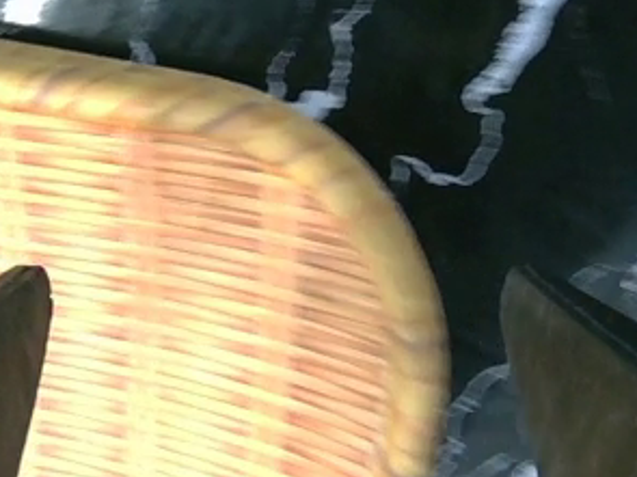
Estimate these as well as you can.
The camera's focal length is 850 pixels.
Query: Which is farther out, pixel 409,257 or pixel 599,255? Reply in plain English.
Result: Looks like pixel 599,255.
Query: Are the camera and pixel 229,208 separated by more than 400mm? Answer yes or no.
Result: no
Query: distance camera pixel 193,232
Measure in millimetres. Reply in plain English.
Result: 183mm, roughly.
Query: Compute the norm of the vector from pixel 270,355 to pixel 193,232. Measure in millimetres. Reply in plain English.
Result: Best guess: 33mm.
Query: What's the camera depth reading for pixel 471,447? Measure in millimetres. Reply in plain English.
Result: 224mm from the camera.
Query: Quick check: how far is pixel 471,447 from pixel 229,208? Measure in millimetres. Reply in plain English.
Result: They're about 96mm apart.
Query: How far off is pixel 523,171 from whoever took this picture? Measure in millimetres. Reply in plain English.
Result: Roughly 202mm from the viewpoint.
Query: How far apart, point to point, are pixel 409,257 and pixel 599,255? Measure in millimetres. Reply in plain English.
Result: My estimate is 60mm.
